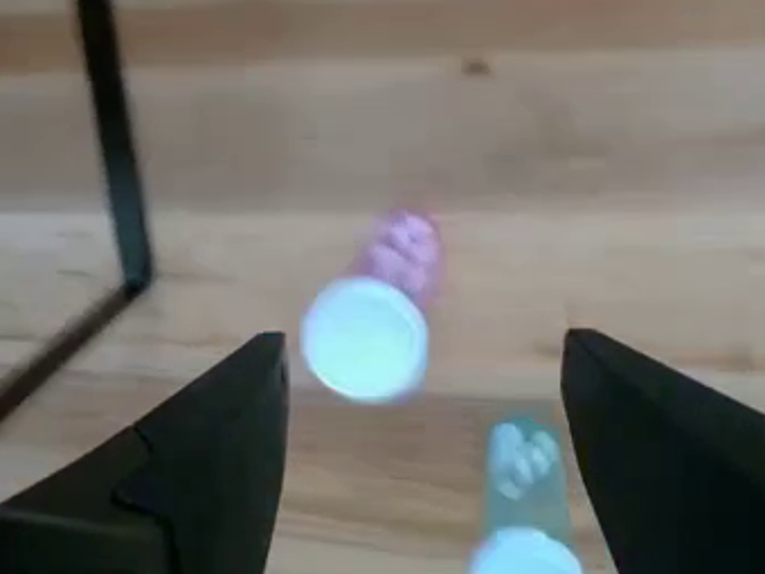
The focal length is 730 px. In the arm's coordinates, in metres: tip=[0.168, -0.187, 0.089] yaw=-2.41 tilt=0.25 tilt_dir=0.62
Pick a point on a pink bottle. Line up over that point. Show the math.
Pink bottle: at (376, 311)
Where the gripper would land: (499, 187)
Gap right in the image ~ -0.020 m
Gap up in the image ~ -0.012 m
Image right, in the arm's axes = (cos(yaw), sin(yaw)) = (cos(-2.41), sin(-2.41)) = (-0.744, -0.668)
Image up, in the arm's axes = (-sin(yaw), cos(yaw)) = (0.668, -0.744)
Move = gap right * image right + gap up * image up = -0.020 * (-0.744, -0.668) + (-0.012) * (0.668, -0.744) = (0.007, 0.022) m
New position = tip + move = (0.168, -0.187) + (0.007, 0.022) = (0.175, -0.165) m
Distance to move = sqrt(0.007**2 + 0.022**2) = 0.023 m
Lined up before moving (within 0.02 m)? 0.023 >= 0.02, so no
